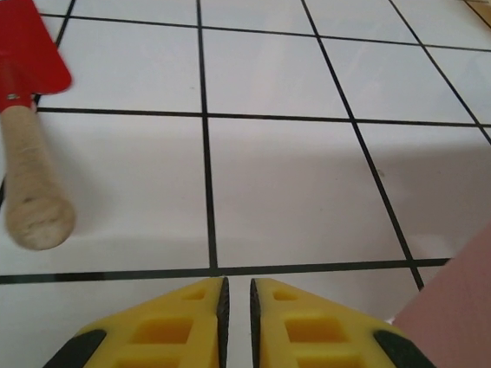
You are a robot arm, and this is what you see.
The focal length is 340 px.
Measured from the fingertips, the little red toy shovel is 202 millimeters away.
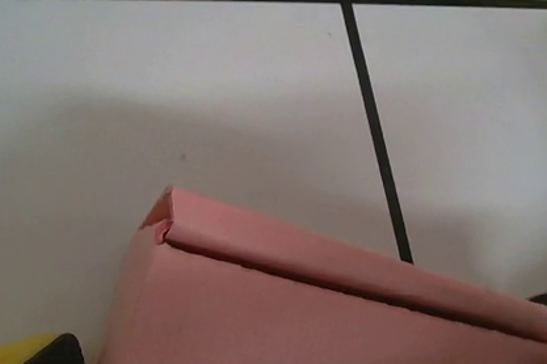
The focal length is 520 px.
Measured from the fingertips, the pink paper box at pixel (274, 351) is 16 millimeters away.
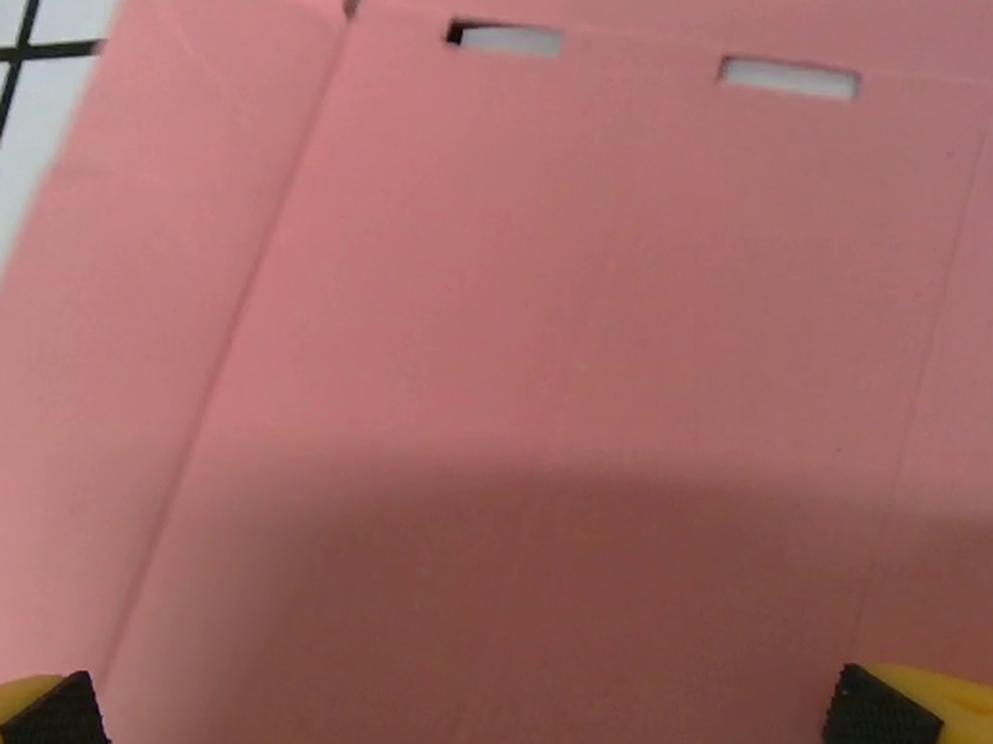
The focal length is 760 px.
Measured from the fingertips, the pink paper box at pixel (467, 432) is 42 millimeters away.
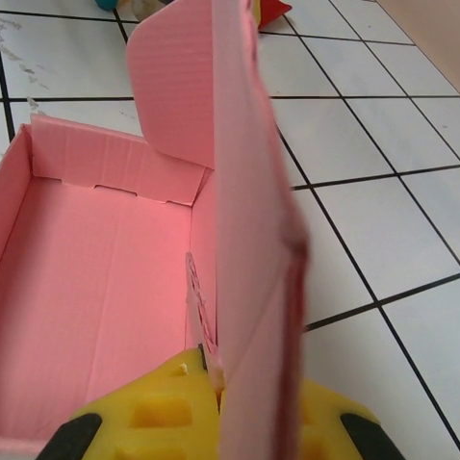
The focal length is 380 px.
Measured from the fingertips, the pink paper box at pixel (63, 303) is 124 millimeters away.
